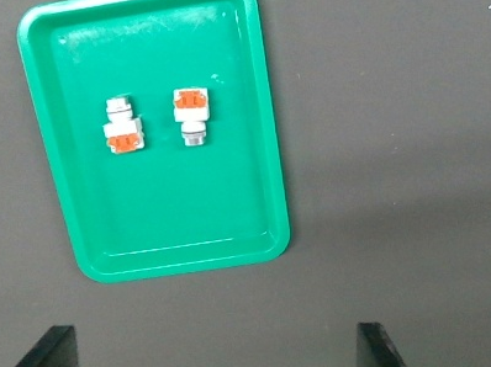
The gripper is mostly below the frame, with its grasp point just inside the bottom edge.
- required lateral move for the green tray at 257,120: right
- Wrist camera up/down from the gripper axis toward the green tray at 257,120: up
